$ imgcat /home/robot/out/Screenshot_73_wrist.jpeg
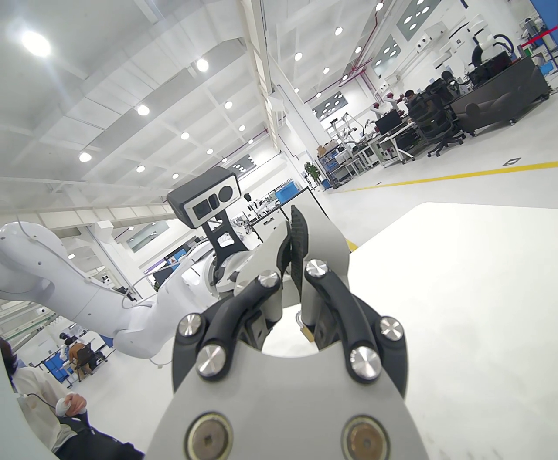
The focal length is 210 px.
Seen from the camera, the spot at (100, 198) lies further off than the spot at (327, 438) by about 522.4 cm.
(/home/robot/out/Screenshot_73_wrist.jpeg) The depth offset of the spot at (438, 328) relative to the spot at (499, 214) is -9.8 cm.
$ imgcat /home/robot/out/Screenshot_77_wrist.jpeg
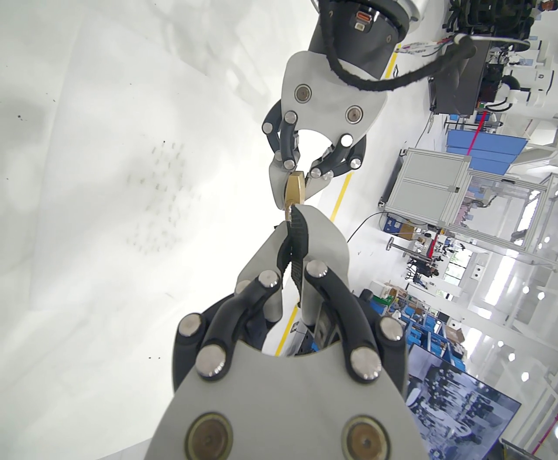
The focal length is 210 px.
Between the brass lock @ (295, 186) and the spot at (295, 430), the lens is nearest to the spot at (295, 430).
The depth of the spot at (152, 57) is 20.9 cm.
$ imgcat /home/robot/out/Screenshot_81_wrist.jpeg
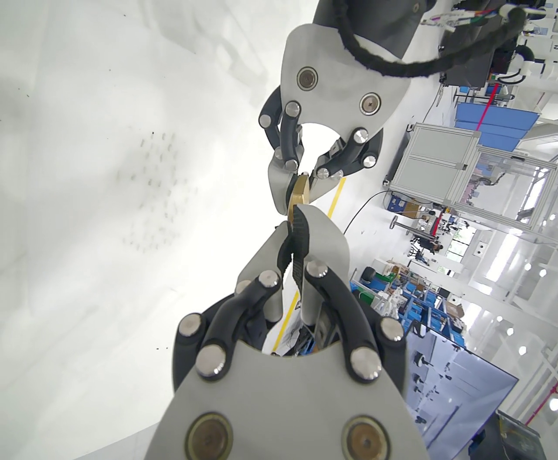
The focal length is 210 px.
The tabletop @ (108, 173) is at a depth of 20.4 cm.
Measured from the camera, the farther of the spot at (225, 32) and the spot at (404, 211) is the spot at (404, 211).
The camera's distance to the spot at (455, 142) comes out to 235.6 cm.
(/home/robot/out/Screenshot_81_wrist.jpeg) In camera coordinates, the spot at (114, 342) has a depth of 27.4 cm.
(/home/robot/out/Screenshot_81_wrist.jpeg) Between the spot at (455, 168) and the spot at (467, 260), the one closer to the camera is the spot at (455, 168).
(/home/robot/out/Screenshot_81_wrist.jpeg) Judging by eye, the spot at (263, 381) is 5.9 cm from the camera.
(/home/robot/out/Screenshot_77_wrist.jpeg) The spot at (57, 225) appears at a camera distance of 19.4 cm.
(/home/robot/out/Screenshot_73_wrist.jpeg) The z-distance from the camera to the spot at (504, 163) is 185.5 cm.
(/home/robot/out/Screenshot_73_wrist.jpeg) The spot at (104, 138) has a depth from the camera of 391.7 cm.
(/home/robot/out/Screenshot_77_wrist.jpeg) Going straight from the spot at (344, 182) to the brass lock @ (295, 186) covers 197.8 cm.
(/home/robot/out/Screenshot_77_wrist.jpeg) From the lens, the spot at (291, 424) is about 5.1 cm away.
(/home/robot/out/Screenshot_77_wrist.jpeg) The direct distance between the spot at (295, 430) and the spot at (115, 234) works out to 27.2 cm.
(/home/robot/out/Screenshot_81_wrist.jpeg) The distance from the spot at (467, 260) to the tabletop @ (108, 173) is 680.8 cm.
